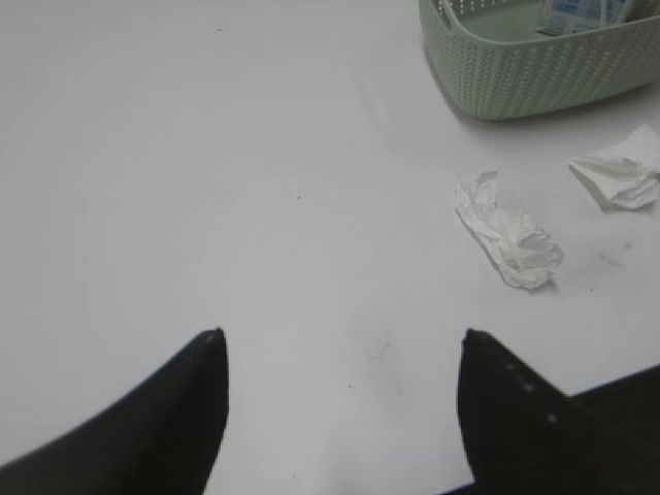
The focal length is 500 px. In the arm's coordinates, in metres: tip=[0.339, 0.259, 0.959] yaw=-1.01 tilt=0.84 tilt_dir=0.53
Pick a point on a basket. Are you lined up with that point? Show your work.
Basket: pixel (516, 72)
Spot straight below the gripper: (323, 446)
Offset right in the picture ≈ 0.127 m
Offset up in the picture ≈ 0.236 m
Picture right, in the arm's axes = (cos(yaw), sin(yaw)) = (cos(-1.01), sin(-1.01)) = (0.532, -0.847)
Picture up, in the arm's axes = (-sin(yaw), cos(yaw)) = (0.847, 0.532)
Move = offset right × picture right + offset up × picture up = 0.127 × (0.532, -0.847) + 0.236 × (0.847, 0.532) = (0.267, 0.018) m
New position = tip + move = (0.339, 0.259) + (0.267, 0.018) = (0.606, 0.277) m
Distance to move = √(0.267² + 0.018²) = 0.268 m
Lined up (within 0.02 m)? 0.268 ≥ 0.02, so no
